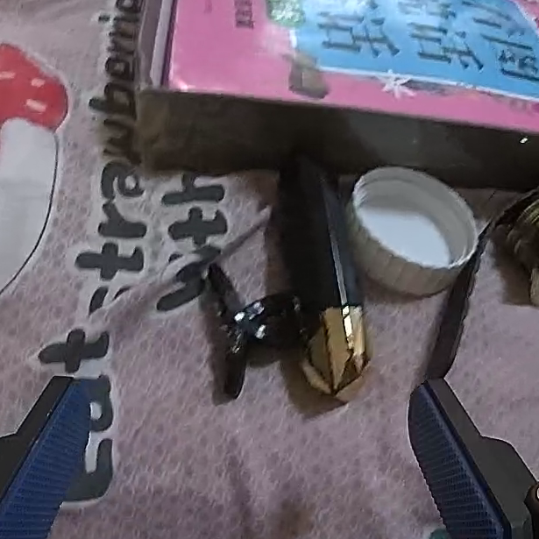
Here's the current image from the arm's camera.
Input: Going by the photo, to move the black clip to where the white lid is, would you go right or left?
Output: right
Input: quick one: does the black clip move right or left to get to the shallow grey box at pixel x=439, y=147?
Output: right
Input: Quick check: is the white lid less than 2 centimeters wide? True or false?
Output: false
Input: Answer up or down. In the frame, which way is the black clip from the shallow grey box at pixel x=439, y=147?
Output: down
